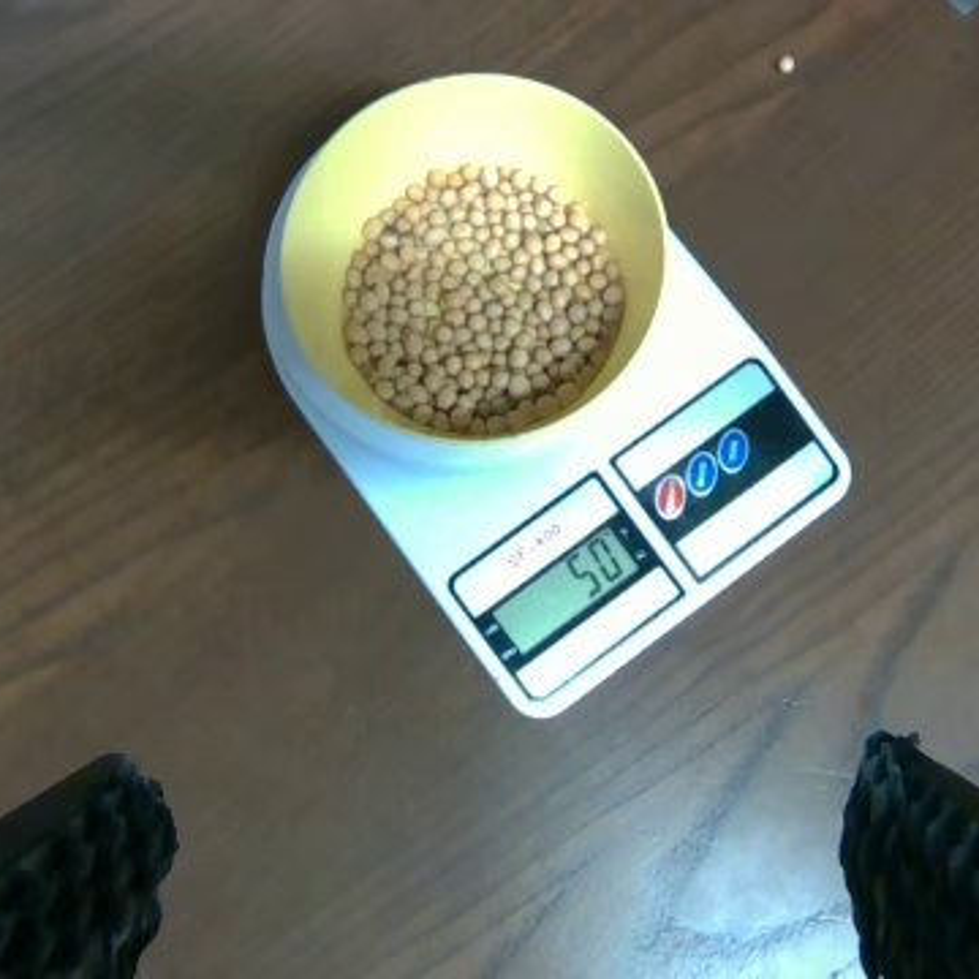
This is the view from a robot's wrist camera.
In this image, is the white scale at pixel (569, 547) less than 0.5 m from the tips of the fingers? Yes.
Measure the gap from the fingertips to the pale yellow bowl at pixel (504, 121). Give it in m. Something like 0.252 m.
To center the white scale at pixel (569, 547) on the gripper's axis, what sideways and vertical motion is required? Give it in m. You'd move 0.023 m right and 0.086 m down.
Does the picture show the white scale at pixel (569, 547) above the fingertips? Yes.
